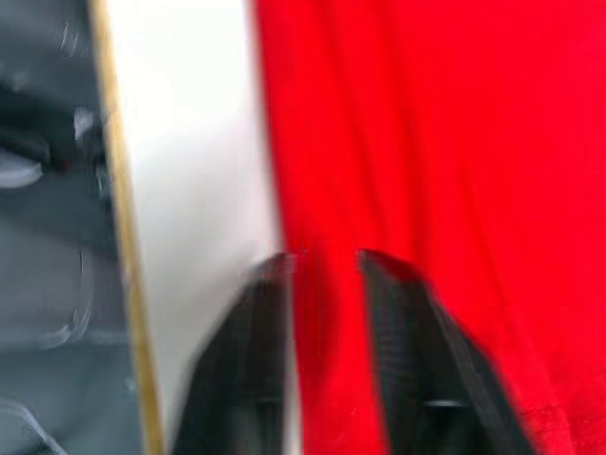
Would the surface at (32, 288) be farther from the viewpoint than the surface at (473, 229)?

yes

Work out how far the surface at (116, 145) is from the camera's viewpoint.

It's roughly 0.128 meters from the lens.

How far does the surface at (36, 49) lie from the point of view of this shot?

0.350 meters or so.

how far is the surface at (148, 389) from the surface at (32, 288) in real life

It's about 0.231 meters.

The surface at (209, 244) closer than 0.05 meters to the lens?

no

